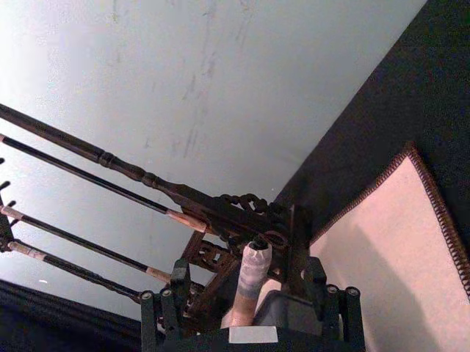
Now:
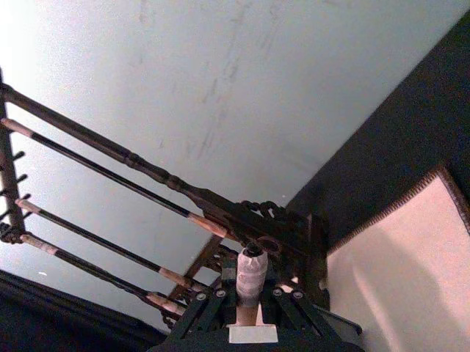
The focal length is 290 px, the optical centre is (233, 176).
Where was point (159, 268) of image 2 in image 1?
[146, 267]
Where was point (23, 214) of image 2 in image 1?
[10, 222]
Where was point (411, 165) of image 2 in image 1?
[385, 148]
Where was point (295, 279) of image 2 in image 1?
[277, 270]
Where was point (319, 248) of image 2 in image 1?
[302, 238]
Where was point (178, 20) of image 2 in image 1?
[151, 18]
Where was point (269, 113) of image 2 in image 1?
[249, 106]
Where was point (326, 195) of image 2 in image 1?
[310, 185]
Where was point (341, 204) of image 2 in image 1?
[323, 193]
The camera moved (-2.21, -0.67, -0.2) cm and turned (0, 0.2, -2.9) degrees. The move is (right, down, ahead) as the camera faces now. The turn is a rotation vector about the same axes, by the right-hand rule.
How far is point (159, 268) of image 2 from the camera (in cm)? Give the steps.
Match in image 1: (146, 267)
Lens distortion: small
With the camera's turn undone = (146, 267) rotated by (0, -0.2, 2.9) degrees = (140, 263)
Shift in x = 140 - 159 = -19 px
Pixels from centre = 140 - 233 = -93 px
Depth = (focal length * move right - pixels from centre * move ahead) / shift = (290 * (-2.21) - (-93) * (-0.2)) / (-19) = (-640.9 - 18.6) / (-19) = -659.5 / (-19) = 34.7 cm
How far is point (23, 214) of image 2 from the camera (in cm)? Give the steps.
Match in image 1: (10, 222)
Lens distortion: small
With the camera's turn undone = (10, 222) rotated by (0, -0.2, 2.9) degrees = (6, 211)
Shift in x = 6 - 23 = -17 px
Pixels from centre = 6 - 233 = -227 px
Depth = (focal length * move right - pixels from centre * move ahead) / shift = (290 * (-2.21) - (-227) * (-0.2)) / (-17) = (-640.9 - 45.4) / (-17) = -686.3 / (-17) = 40.4 cm
